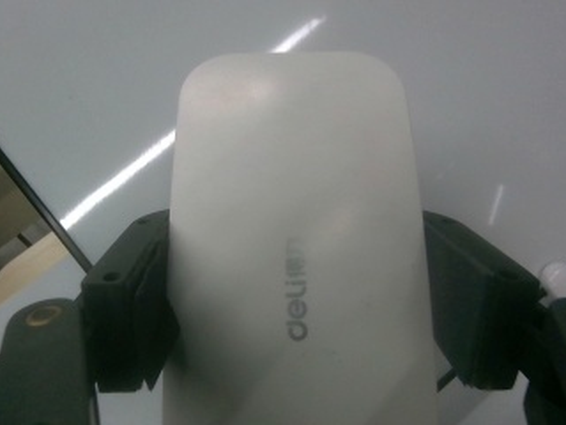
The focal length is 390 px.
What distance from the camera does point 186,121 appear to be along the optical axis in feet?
0.319

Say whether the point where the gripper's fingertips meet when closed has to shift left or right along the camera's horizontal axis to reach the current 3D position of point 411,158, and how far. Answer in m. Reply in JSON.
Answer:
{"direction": "right", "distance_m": 0.030}

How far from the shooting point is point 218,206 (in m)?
0.090

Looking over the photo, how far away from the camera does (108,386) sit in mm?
69

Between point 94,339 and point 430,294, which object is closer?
point 94,339

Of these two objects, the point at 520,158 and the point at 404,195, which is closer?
the point at 404,195

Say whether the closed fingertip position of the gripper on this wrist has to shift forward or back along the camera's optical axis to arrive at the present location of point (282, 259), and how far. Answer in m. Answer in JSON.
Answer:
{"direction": "back", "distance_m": 0.027}

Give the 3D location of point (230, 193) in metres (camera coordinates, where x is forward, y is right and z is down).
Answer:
(0.091, -0.013, -0.004)

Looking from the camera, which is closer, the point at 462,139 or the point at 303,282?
the point at 303,282

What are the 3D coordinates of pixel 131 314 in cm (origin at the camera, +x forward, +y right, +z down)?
(6.6, -2.7, 1.8)

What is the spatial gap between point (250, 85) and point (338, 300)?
59 mm

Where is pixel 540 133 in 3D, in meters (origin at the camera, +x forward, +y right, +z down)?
(0.151, 0.097, -0.030)

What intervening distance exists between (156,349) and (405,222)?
6.2 cm

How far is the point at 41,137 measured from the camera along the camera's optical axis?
5.05 inches

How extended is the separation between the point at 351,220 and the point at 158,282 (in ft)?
0.149

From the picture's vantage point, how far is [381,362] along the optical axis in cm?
8.2

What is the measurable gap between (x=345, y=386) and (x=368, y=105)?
6.7 centimetres

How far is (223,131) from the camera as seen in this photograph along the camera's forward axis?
96 mm

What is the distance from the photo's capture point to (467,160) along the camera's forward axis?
0.478 ft

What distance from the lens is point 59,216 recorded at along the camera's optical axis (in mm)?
124

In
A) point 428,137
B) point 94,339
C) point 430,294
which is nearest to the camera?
point 94,339

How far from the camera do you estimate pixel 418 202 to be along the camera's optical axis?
0.094 m

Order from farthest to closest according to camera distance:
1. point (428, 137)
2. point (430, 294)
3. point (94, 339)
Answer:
point (428, 137) → point (430, 294) → point (94, 339)

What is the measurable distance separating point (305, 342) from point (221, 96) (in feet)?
0.210

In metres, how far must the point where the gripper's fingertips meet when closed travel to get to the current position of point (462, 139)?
0.080

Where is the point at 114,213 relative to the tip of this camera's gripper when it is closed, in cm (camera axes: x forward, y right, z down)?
(1.3, -5.9, -0.7)

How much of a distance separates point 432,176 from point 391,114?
0.171ft
